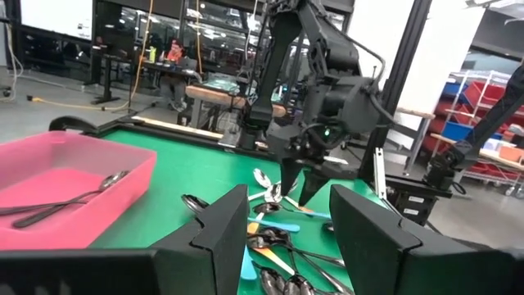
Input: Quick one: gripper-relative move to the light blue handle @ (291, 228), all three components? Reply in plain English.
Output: Your fingertips get to the light blue handle @ (291, 228) if you move the hand 34 mm right, 216 mm down and 272 mm forward.
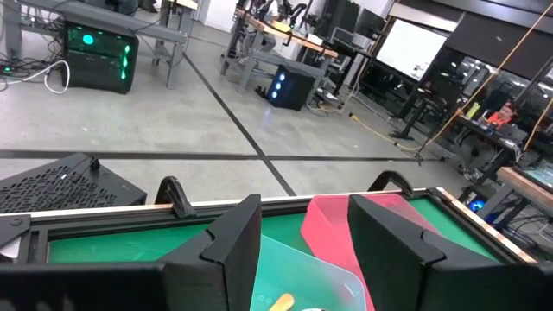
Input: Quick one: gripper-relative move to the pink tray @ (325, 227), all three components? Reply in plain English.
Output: Your fingertips get to the pink tray @ (325, 227) if you move the hand 58 mm right, 188 mm down and 266 mm forward.
